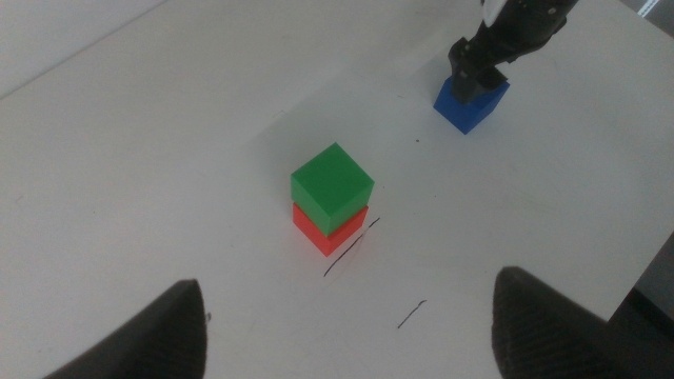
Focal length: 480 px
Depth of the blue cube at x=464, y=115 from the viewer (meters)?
0.535m.
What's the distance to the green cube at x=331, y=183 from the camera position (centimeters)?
37.7cm.
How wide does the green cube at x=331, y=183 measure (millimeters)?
61mm.
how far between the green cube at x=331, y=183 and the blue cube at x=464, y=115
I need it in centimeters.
23.1cm.
